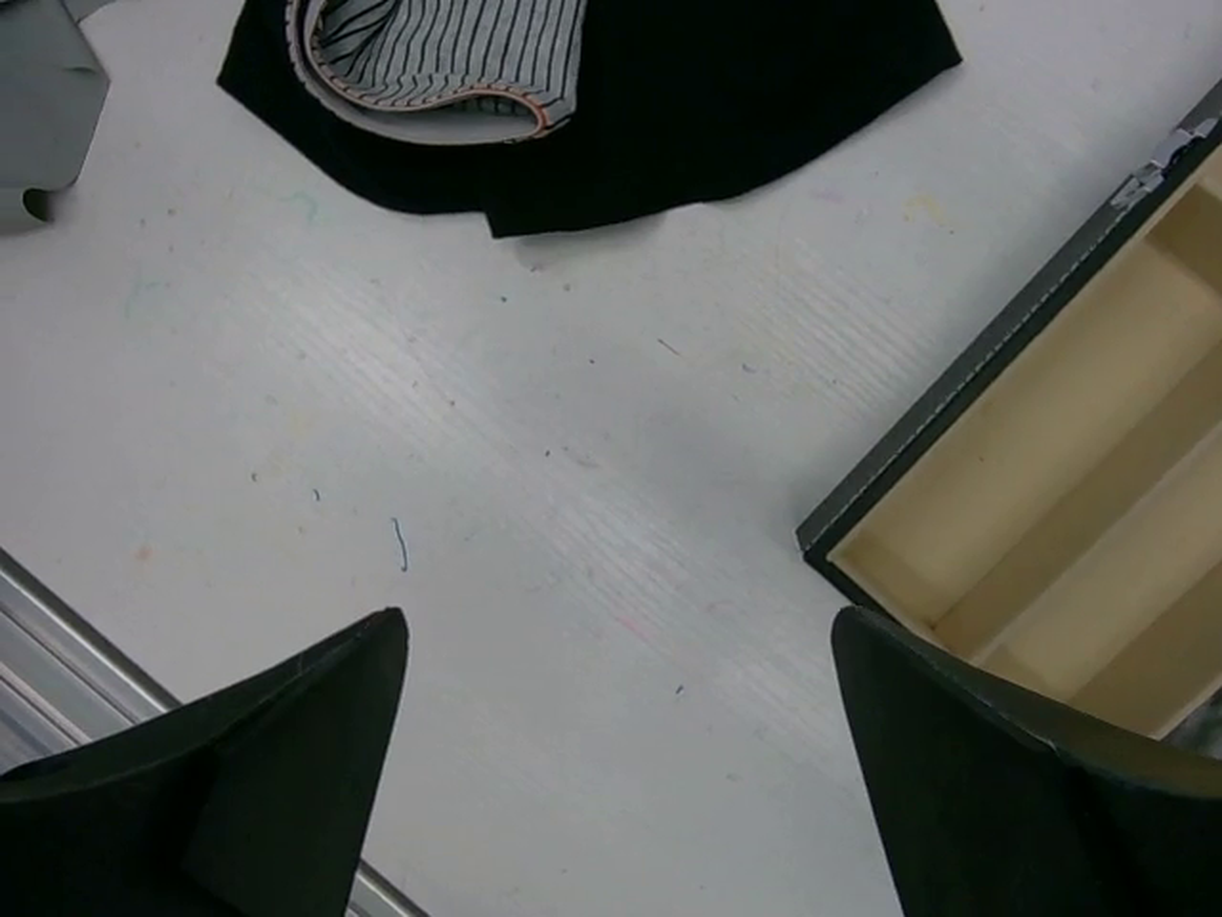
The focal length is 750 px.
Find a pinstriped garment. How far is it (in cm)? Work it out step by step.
Position in the image: (422, 71)
Opposite edges: (296, 71), (577, 71)
Span in the image = 577 − 296 = 281 px
Physical span ≈ 10.8 cm
Depth = focal length × physical span / span in the image = 750 × 10.8 / 281 = 28.8 cm
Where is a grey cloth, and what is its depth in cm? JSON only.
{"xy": [52, 77], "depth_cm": 32.9}
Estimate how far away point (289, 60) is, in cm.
30.5
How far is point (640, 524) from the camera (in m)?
0.309
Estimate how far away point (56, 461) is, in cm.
35.1
